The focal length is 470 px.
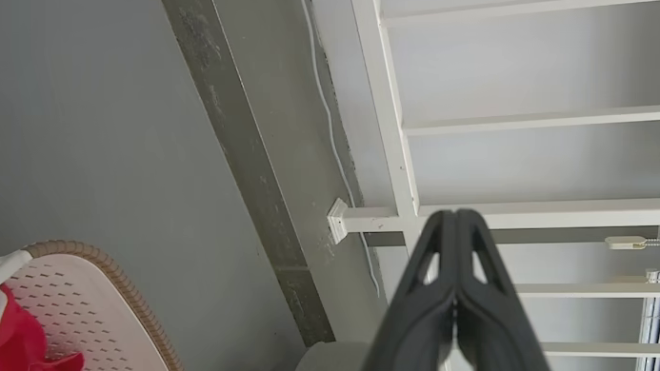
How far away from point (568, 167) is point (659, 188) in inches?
8.72

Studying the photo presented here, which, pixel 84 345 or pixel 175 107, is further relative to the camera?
pixel 175 107

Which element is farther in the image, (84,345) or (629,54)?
(629,54)

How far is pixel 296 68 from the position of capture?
88.5cm

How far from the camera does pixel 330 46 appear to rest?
104.0 cm

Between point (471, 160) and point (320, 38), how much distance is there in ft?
1.44

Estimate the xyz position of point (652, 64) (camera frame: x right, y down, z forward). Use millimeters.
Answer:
(650, -253, 839)

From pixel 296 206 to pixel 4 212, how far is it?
0.43m

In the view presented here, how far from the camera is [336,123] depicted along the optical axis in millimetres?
1042

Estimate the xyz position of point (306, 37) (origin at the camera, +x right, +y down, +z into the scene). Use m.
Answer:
(-0.042, -0.283, 0.929)

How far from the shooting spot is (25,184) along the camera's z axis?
52.0 centimetres

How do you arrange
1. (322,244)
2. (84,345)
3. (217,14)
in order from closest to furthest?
(84,345) → (217,14) → (322,244)

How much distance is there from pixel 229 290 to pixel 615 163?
85.7cm

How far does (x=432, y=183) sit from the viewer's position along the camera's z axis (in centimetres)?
115.5

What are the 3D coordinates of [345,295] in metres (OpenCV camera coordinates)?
(0.034, 0.243, 1.043)

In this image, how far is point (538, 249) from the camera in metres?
1.08

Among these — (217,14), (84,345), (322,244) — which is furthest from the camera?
(322,244)

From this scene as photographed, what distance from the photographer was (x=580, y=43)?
871 mm

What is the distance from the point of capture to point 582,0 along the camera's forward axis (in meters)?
0.61

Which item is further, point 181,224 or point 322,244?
point 322,244

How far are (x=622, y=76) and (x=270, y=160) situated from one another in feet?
2.37

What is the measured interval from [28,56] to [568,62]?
877 mm

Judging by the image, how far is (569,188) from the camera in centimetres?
104.0
